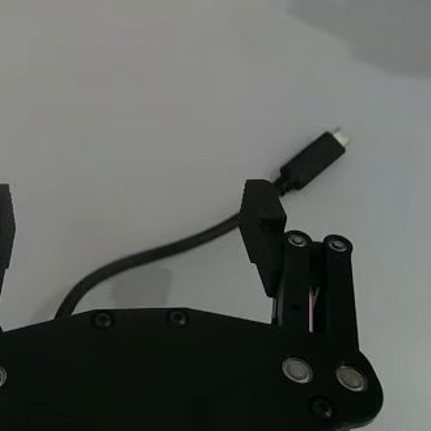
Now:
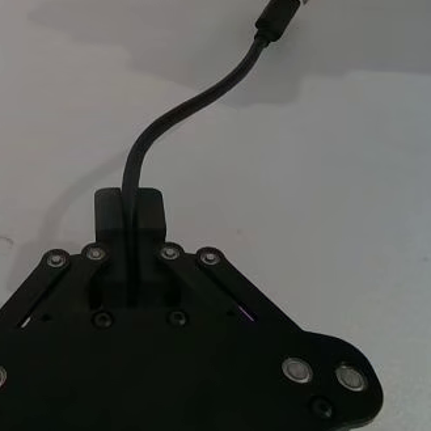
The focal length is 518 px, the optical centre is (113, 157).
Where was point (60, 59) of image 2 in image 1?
out of view
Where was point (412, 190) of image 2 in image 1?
hidden
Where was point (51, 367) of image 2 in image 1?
on the gripper
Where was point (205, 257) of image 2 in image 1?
on the gripper
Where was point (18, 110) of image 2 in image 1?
out of view
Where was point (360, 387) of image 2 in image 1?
on the gripper
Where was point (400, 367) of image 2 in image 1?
hidden
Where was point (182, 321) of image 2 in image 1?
on the gripper
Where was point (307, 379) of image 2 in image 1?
on the gripper
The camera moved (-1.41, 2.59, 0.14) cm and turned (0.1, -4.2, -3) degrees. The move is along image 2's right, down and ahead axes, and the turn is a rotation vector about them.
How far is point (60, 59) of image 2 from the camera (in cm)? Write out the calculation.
In image 1: out of view, so can't triangulate
Depth by eye ≈ 23.4 cm
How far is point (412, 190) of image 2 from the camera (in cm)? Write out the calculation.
In image 1: hidden, so can't triangulate
Depth by eye ≈ 19.4 cm
